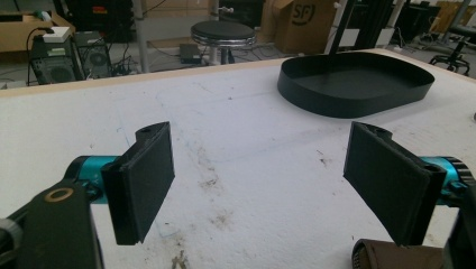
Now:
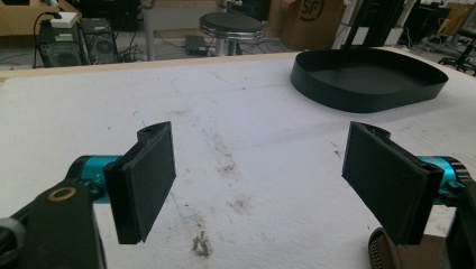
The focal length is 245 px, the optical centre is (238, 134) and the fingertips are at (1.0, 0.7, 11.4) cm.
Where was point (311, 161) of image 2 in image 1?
[296, 171]
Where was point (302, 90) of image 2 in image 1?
[289, 97]
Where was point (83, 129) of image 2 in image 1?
[65, 148]
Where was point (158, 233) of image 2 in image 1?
[136, 255]
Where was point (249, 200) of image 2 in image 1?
[231, 215]
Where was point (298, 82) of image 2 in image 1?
[284, 89]
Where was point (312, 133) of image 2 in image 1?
[298, 142]
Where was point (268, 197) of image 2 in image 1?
[251, 211]
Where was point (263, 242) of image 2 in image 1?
[244, 259]
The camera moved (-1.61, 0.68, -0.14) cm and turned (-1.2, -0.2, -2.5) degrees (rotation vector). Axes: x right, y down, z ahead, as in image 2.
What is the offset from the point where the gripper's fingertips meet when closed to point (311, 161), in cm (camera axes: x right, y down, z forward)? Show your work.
In image 1: (296, 171)
Lens distortion: small
Corrected for the turn = (296, 171) rotated by (1.2, 0.2, 2.5) degrees = (295, 168)
Disparity in x = 295 - 311 = -16 px
Pixels from centre = 295 - 238 = 57 px
Depth = (focal length * move right - pixels from centre * move ahead) / disparity = (245 * (-1.61) - 57 * (-0.14)) / (-16) = (-394.45 - (-7.98)) / (-16) = -386.47 / (-16) = 24.2 cm
Right of the camera = (x - centre x) * depth / focal length = (311 - 238) * 24.2 / 245 = 7.2 cm
Down from the camera = (y - centre y) * depth / focal length = (161 - 134) * 24.2 / 245 = 2.7 cm
From the fingertips = (right, down, depth) - fingertips = (7.2, 2.7, 24.2) - (1.0, 0.7, 11.4) = (6.2, 2.0, 12.8) cm
Between the fingers? no
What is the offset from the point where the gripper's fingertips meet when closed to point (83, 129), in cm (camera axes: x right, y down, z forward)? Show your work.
In image 1: (65, 148)
Lens distortion: small
Corrected for the turn = (65, 148) rotated by (1.2, 0.2, 2.5) degrees = (66, 135)
Disparity in x = 66 - 83 = -17 px
Pixels from centre = 66 - 238 = -172 px
Depth = (focal length * move right - pixels from centre * move ahead) / disparity = (245 * (-1.61) - (-172) * (-0.14)) / (-17) = (-394.45 - 24.08) / (-17) = -418.53 / (-17) = 24.6 cm
Right of the camera = (x - centre x) * depth / focal length = (83 - 238) * 24.6 / 245 = -15.6 cm
Down from the camera = (y - centre y) * depth / focal length = (129 - 134) * 24.6 / 245 = -0.5 cm
From the fingertips = (right, down, depth) - fingertips = (-15.6, -0.5, 24.6) - (1.0, 0.7, 11.4) = (-16.6, -1.2, 13.2) cm
Between the fingers? no
